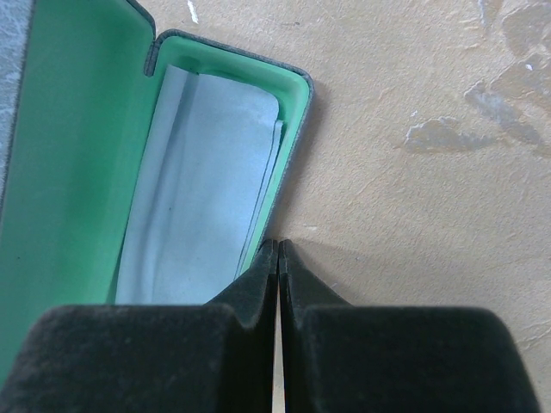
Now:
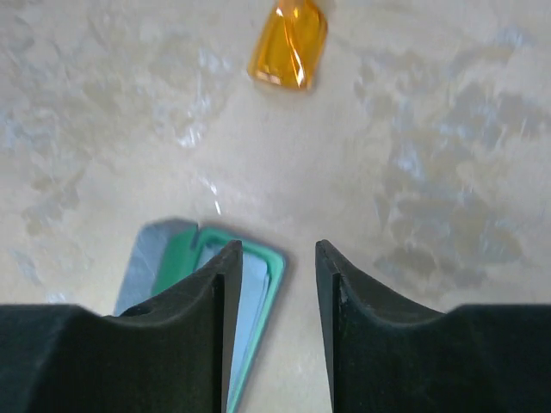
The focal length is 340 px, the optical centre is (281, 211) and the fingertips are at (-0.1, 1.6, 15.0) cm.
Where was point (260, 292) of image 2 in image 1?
[267, 149]
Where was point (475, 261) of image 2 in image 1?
out of view
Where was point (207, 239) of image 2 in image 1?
[177, 57]
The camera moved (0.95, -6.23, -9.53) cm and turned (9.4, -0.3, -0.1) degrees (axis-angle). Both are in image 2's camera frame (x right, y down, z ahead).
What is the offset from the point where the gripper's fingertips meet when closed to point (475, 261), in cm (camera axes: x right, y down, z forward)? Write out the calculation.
Match in image 1: out of view, so can't triangulate
Depth by eye ≈ 21.9 cm
Right of the camera ≈ 12.7 cm
Down from the camera ≈ 3.3 cm
Offset = (right, down, depth) − fingertips = (12.7, 3.3, 21.9) − (-0.1, 1.6, 15.0) = (12.8, 1.7, 6.9) cm
Between the fingers? no
